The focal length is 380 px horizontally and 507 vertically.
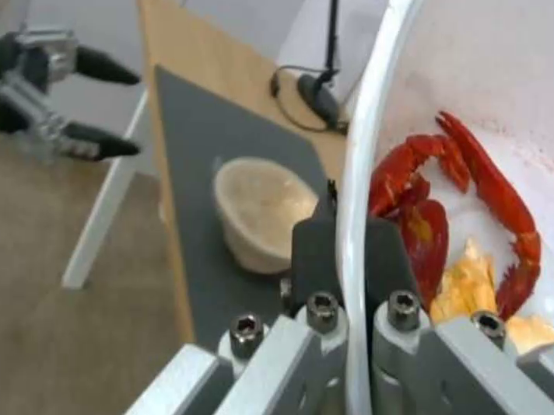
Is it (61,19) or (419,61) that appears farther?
(61,19)

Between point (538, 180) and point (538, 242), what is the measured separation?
33 millimetres

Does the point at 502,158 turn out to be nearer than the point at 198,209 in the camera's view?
Yes

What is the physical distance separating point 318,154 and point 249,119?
0.642ft

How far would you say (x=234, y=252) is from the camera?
526 mm

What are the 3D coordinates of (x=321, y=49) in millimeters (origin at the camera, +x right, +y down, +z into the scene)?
(160, -424, 1339)

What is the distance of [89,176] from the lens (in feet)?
4.86

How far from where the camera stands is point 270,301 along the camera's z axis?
558 mm

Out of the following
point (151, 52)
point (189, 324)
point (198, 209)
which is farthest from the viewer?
point (151, 52)

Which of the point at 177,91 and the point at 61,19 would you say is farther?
the point at 61,19

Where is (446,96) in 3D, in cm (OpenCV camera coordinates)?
(8.5, -4.2, 18.3)

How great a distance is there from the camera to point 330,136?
3.340 ft

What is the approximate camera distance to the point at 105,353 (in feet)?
3.75

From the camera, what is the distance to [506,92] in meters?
0.19

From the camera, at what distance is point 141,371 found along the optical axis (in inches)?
46.14

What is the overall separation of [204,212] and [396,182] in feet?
1.50

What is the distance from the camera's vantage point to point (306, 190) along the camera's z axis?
0.63 metres

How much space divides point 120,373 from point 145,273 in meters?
0.31

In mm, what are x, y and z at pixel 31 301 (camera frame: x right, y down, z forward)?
(-693, 199, 1112)

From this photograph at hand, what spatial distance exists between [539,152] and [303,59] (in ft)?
4.18

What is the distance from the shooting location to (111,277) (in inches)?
50.94

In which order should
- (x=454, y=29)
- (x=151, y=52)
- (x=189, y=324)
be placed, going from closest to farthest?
(x=454, y=29), (x=189, y=324), (x=151, y=52)

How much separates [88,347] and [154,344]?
193 mm
